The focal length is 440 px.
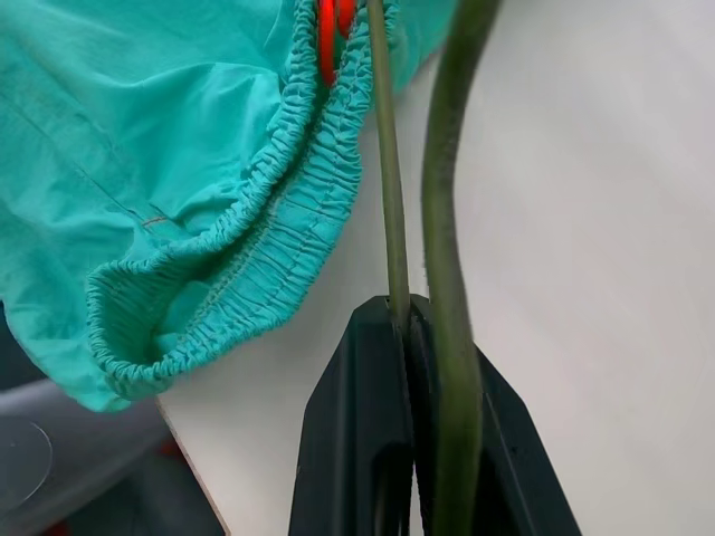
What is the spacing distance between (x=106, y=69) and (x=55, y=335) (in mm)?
88

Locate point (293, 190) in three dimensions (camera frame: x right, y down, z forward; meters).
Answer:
(-0.015, -0.019, 0.111)

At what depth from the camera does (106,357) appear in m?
0.10

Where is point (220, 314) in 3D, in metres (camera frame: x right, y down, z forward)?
(-0.032, 0.011, 0.109)

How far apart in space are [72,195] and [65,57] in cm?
4.8

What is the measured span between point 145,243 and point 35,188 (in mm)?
44

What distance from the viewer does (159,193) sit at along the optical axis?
0.14 m

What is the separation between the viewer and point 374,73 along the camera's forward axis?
0.08 m

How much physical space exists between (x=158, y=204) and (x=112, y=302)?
40 mm

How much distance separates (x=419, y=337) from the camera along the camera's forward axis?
0.07 metres

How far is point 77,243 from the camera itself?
0.13 meters

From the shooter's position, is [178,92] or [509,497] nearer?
[509,497]

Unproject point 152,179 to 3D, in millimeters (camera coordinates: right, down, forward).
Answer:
(-63, -28, 139)

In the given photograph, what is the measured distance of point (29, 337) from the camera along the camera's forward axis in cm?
12.2

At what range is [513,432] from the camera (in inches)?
2.50

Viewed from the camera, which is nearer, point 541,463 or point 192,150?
point 541,463

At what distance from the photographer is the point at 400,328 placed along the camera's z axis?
78mm

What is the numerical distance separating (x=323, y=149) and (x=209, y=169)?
0.149ft

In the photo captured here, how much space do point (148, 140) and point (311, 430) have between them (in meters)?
0.12

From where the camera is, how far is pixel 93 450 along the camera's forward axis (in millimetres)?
306
